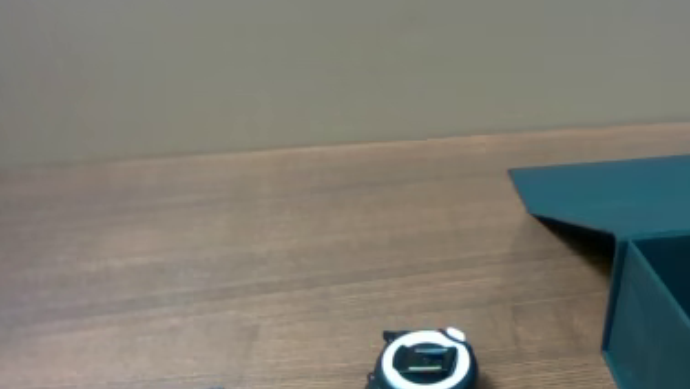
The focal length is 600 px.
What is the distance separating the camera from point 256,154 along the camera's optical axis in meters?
0.63

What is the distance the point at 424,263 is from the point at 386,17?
0.26 m

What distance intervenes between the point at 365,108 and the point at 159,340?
31.9 centimetres

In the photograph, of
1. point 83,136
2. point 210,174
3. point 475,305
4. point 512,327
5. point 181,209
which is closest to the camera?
point 512,327

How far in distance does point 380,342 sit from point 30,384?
0.20 meters

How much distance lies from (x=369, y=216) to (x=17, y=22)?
1.201ft

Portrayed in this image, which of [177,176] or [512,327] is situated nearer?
[512,327]

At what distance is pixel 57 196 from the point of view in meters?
0.59

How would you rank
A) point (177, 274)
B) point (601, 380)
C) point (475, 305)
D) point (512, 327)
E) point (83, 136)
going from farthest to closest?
point (83, 136), point (177, 274), point (475, 305), point (512, 327), point (601, 380)

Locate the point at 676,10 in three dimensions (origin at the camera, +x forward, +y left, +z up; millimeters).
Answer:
(546, -320, 180)

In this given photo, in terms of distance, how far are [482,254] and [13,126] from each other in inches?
19.14

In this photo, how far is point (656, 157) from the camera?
1.729 feet

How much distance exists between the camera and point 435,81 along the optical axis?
1.948 ft

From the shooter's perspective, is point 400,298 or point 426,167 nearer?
point 400,298

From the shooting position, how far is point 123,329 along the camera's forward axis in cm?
40.1

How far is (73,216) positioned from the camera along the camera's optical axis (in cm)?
55.2

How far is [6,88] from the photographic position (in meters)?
0.62

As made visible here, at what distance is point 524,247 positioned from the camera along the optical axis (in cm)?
42.7

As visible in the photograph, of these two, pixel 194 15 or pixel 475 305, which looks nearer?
pixel 475 305

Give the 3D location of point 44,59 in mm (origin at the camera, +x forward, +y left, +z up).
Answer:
(600, 274, 123)

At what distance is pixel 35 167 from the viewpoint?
0.66 m

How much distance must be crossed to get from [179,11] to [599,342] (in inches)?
18.03

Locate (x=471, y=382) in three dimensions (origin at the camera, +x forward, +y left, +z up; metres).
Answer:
(0.282, -0.063, -0.093)
